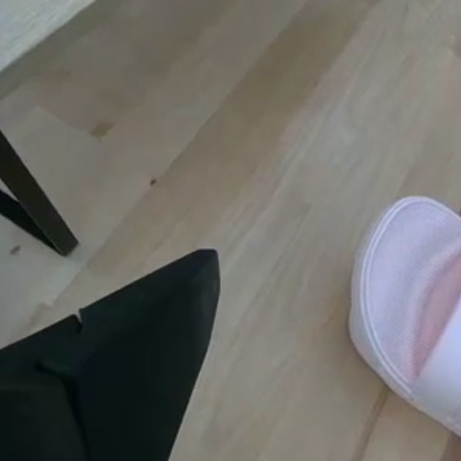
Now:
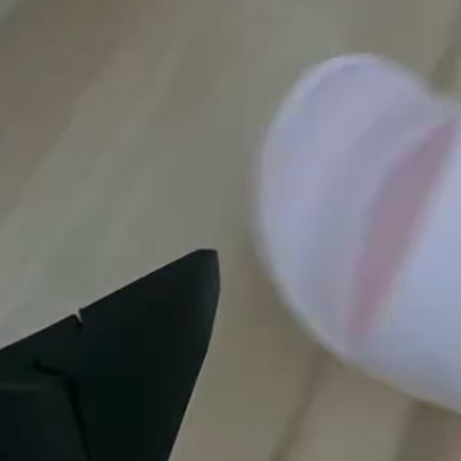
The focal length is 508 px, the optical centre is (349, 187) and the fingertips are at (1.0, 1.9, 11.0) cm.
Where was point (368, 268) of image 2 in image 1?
[422, 336]
